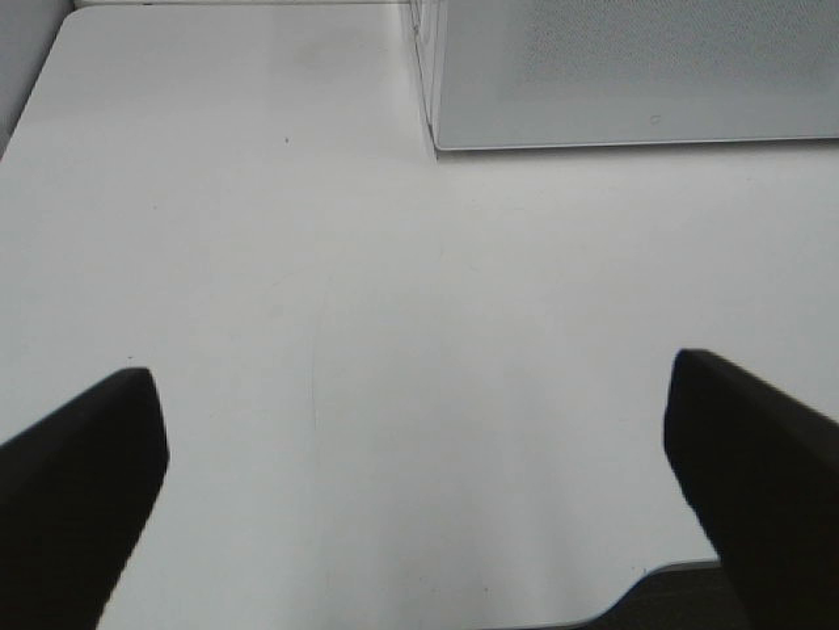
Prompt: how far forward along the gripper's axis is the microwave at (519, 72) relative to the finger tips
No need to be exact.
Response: 40 cm.

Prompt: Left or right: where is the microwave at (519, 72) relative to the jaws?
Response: Right.

